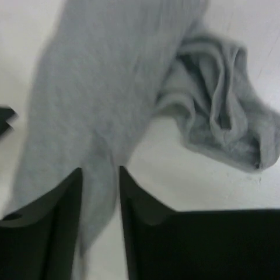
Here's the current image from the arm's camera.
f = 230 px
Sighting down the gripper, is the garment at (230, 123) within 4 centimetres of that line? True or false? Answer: False
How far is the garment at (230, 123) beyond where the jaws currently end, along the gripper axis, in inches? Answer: 1.8 inches
